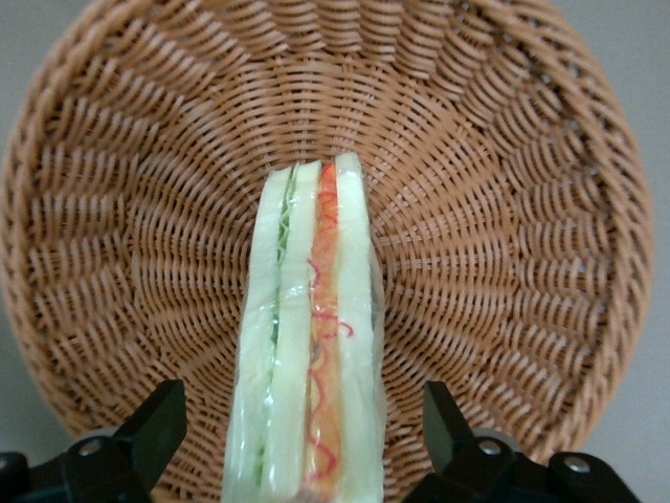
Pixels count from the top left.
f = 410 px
Which is at a greater distance from the camera, pixel 625,179 or pixel 150,275? Pixel 150,275 is the farther one.
Does the gap between the lens and the basket at 504,209 exceed 50cm? True or false? False
From this vantage point, how far off is pixel 651,228? Roughly is fine. Somewhere near 17cm.
